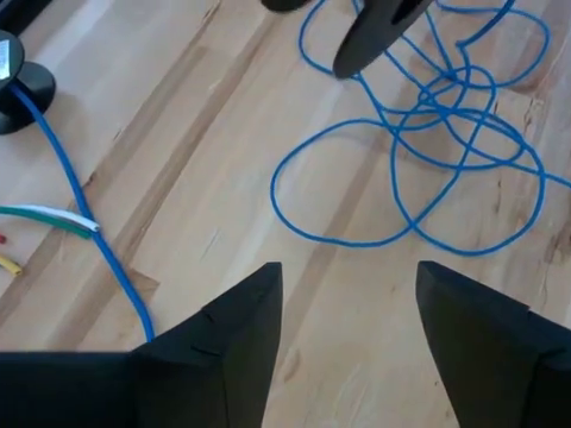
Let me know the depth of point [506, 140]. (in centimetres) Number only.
24.8

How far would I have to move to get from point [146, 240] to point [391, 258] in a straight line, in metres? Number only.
0.153

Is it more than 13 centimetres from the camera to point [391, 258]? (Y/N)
Y

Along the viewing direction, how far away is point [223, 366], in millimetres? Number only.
60

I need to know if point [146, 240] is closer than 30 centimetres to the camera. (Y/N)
Y

